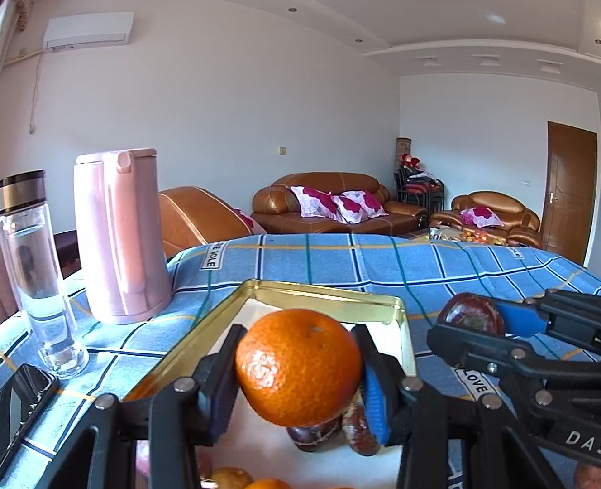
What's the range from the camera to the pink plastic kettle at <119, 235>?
0.25 meters
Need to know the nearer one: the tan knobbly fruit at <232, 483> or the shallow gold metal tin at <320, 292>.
the tan knobbly fruit
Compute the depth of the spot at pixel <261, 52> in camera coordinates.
2.44 meters
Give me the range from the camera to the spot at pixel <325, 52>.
2.98 meters
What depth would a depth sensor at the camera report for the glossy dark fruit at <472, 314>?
0.12 meters
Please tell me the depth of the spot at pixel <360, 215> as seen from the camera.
2.80 meters
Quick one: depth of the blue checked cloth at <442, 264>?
0.44 meters
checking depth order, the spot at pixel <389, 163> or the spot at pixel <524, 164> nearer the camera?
the spot at pixel <524, 164>
